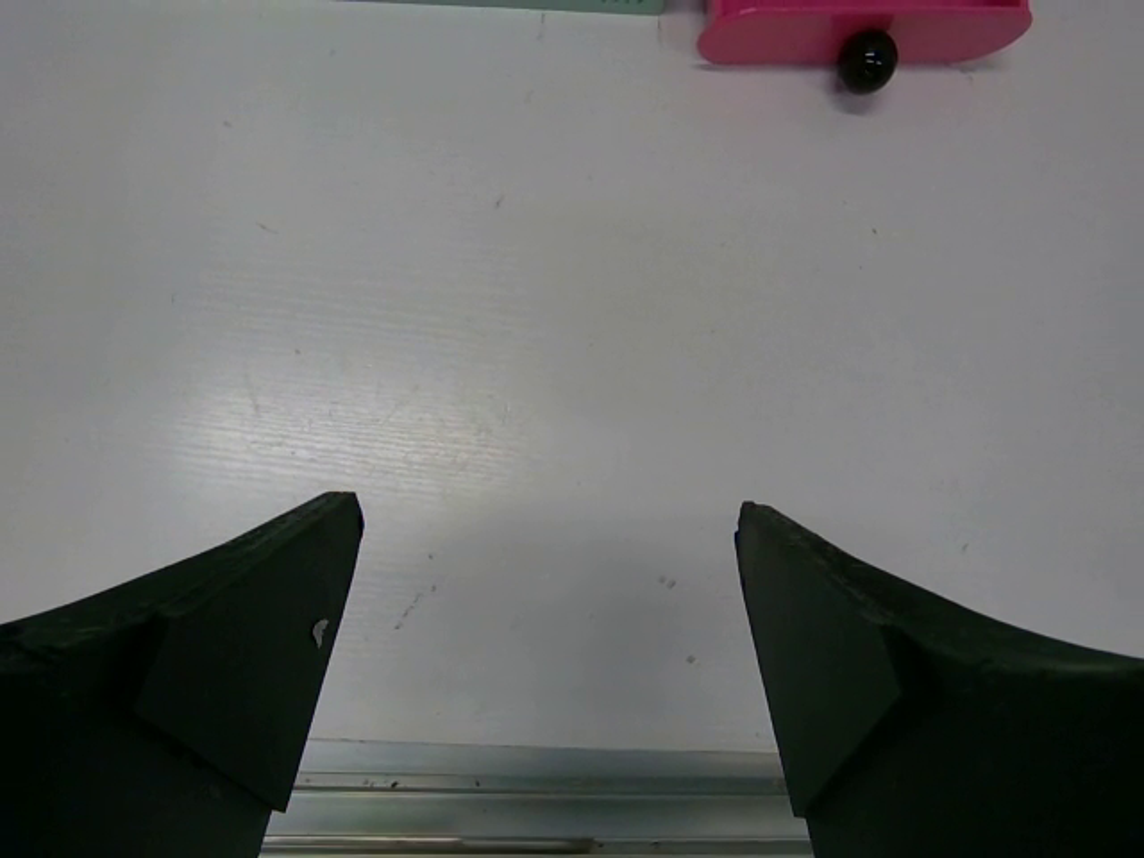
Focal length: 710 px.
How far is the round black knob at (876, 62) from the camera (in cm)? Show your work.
Real size: about 2.8 cm
Opposite edges: (839, 62), (896, 62)
Apparent size = 896 - 839 = 57 px
Depth = focal length * real size / apparent size = 710 * 2.8 / 57 = 34.9 cm
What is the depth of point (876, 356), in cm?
37.6
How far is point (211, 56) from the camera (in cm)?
35.1
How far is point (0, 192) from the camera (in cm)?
33.4
